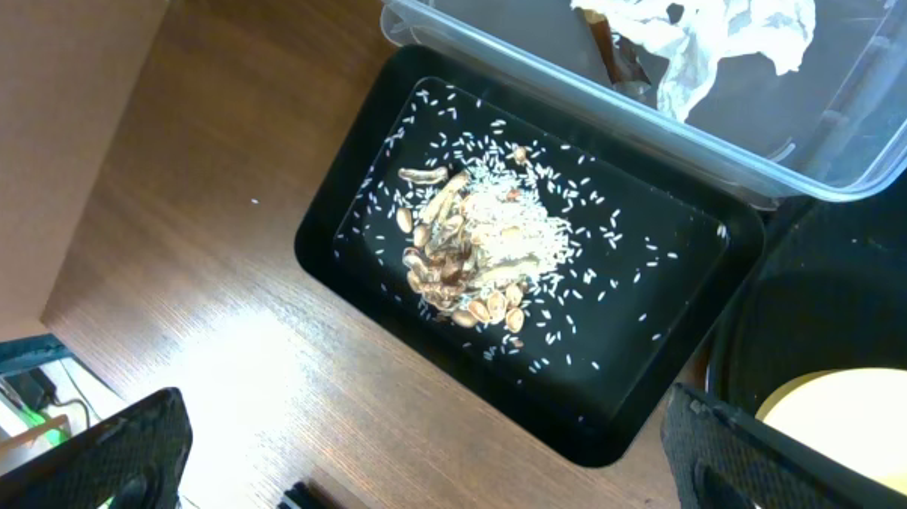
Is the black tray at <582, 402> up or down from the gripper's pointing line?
Down
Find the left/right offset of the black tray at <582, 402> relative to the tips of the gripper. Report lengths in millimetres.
Right: 106 mm
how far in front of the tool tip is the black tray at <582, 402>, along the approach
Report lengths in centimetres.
About 18.4 cm
